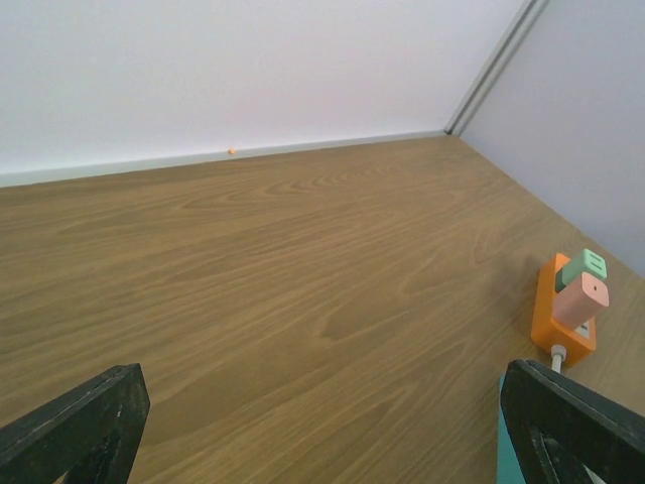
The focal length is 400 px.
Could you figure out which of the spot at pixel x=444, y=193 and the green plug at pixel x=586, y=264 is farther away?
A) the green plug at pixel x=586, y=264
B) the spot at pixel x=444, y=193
B
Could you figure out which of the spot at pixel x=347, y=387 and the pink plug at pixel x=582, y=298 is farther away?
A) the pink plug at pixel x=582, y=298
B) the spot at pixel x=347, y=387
A
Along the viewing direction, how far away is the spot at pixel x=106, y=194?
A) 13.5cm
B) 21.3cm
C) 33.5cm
C
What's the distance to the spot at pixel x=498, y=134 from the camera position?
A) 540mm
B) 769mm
B
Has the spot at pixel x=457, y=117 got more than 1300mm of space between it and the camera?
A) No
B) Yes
A
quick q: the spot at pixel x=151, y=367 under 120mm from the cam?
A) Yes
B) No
B
